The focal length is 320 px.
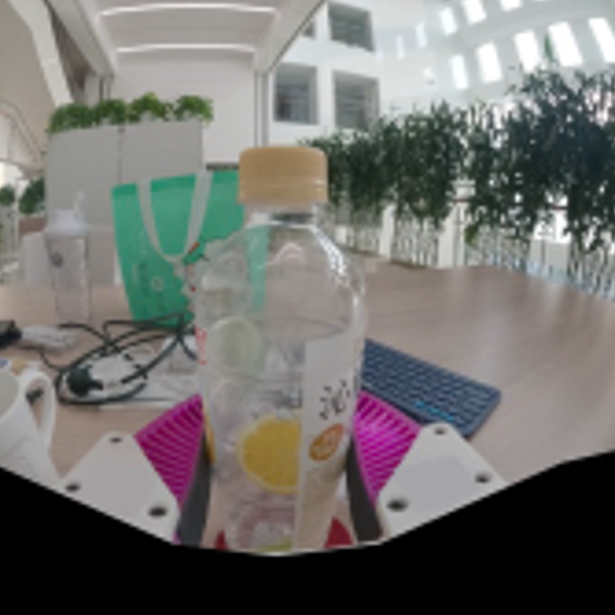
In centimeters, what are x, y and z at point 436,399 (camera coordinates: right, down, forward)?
(13.9, 10.2, 31.9)

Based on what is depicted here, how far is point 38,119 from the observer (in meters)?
3.958

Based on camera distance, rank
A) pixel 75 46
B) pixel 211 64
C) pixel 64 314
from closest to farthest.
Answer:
pixel 64 314
pixel 75 46
pixel 211 64

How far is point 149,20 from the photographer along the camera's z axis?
448.3cm

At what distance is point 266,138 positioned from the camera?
815.4 centimetres

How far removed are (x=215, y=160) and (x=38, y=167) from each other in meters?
4.838

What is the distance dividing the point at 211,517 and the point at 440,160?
283.3 centimetres

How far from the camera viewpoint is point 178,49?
633.8cm

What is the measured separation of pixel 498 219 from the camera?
2.040 m

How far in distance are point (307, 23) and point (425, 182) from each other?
233.12 inches

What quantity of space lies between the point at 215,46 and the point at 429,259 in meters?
8.491

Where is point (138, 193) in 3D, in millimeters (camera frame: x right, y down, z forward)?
(-267, -176, 437)

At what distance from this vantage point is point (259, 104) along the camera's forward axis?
7.861 metres

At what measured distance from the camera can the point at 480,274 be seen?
38.34 inches

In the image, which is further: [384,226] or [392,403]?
[384,226]

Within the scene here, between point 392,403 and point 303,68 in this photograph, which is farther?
point 303,68

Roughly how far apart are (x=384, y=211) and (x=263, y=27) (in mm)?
6767

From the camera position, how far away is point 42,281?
752 millimetres

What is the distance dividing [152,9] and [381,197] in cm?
681.9

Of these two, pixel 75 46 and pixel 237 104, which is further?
pixel 237 104

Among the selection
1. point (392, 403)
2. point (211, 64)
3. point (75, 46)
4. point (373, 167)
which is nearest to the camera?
point (392, 403)

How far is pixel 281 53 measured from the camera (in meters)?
6.496

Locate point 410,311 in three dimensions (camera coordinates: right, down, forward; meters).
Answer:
(0.210, 0.012, 0.633)
